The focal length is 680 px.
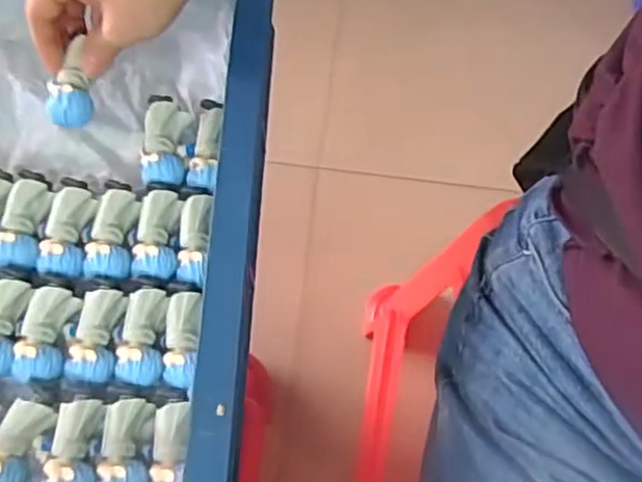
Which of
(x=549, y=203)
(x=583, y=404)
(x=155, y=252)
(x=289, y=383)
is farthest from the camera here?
(x=289, y=383)

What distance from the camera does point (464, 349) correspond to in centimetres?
38.8

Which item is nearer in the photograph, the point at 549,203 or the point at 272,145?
the point at 549,203

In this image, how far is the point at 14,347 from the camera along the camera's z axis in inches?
15.34

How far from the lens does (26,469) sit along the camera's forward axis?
38.2 cm

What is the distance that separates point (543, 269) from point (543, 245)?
0.043 feet

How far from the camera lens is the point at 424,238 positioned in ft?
4.29

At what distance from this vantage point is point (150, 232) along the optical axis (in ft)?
1.38

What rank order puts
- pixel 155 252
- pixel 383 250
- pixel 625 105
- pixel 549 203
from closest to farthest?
1. pixel 625 105
2. pixel 549 203
3. pixel 155 252
4. pixel 383 250

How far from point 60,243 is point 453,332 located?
243mm

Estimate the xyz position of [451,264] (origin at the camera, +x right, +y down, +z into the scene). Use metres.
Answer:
(0.116, 0.021, 0.603)

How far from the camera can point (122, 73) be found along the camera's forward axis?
1.585 feet

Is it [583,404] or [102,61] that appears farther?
[102,61]

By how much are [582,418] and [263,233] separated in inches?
40.59

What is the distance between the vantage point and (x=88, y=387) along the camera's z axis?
382 mm

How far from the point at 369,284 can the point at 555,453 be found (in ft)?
3.59

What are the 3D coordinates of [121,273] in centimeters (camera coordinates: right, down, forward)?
(-12.2, 2.0, 41.3)

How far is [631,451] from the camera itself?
325 millimetres

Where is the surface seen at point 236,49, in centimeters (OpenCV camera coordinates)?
(-5.6, -12.7, 44.8)

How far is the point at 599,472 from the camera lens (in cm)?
32.9

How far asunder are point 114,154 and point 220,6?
127mm

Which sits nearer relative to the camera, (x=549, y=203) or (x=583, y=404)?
(x=583, y=404)

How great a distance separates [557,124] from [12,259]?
1.150ft
